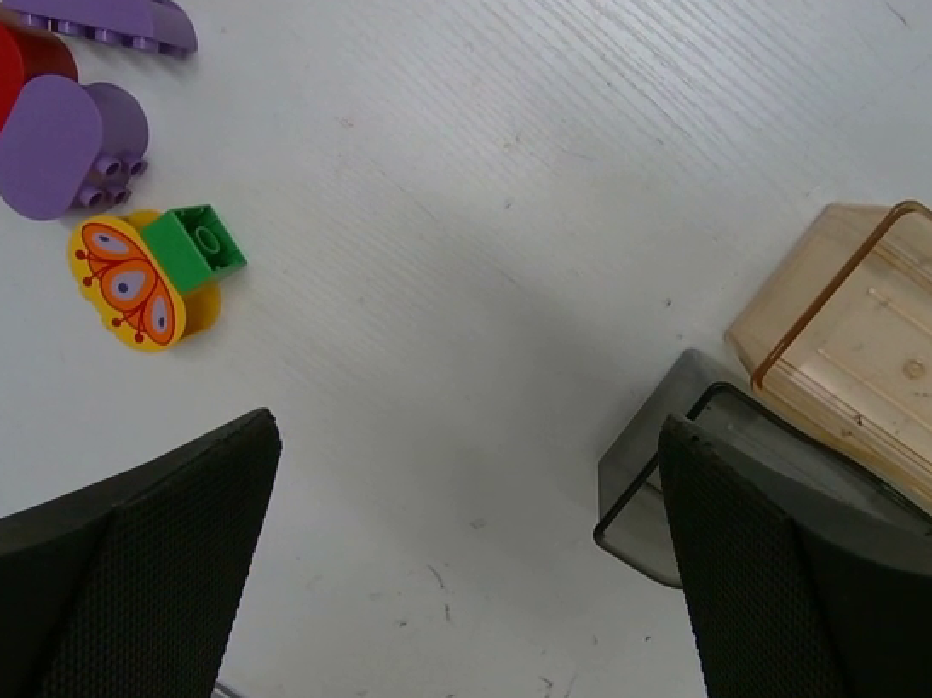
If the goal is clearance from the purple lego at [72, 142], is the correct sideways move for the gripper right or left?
right
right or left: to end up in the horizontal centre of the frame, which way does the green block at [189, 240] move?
right
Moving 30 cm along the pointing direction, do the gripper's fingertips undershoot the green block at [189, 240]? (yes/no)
no
